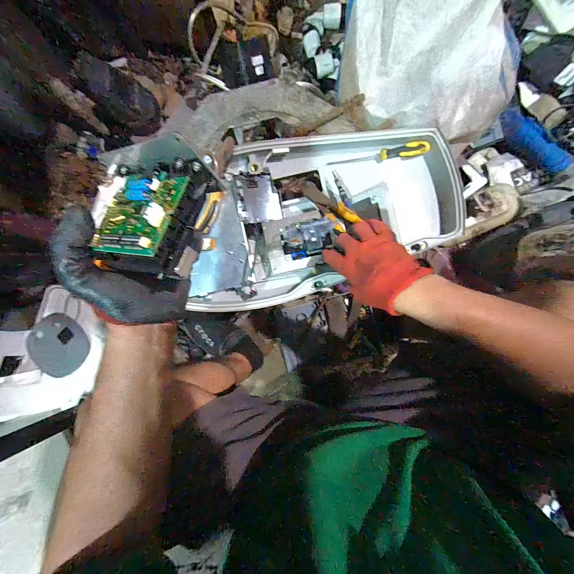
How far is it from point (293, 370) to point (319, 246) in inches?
19.89

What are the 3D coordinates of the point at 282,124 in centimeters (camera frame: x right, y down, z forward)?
(-1.0, -32.6, 49.1)

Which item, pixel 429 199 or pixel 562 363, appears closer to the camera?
pixel 562 363

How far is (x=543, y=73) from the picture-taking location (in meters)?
0.66

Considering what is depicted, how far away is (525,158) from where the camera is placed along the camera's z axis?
0.71 meters

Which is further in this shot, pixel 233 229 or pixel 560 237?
pixel 560 237

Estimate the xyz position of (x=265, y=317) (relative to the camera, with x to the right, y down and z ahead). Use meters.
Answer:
(-0.073, 0.103, 0.821)

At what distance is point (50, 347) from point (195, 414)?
0.70 metres

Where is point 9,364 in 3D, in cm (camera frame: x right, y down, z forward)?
(-76.9, 21.6, 67.7)

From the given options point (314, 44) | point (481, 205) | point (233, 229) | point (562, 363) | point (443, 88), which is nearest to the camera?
point (562, 363)

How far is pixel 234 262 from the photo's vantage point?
43.5 centimetres

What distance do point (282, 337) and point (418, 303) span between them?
562 mm

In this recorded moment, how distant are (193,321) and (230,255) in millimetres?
337

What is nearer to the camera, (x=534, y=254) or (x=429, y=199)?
(x=429, y=199)

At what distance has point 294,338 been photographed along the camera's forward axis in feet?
2.62

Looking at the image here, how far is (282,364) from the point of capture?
31.53 inches

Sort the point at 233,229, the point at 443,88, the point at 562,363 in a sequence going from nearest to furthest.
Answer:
the point at 562,363 → the point at 233,229 → the point at 443,88

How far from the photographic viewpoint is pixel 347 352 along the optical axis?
75.4 cm

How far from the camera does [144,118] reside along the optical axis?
875 mm

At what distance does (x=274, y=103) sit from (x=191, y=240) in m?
0.44

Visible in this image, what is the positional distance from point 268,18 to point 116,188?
111.8cm

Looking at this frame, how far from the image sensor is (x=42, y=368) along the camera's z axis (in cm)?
71.9

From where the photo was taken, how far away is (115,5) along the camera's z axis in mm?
736
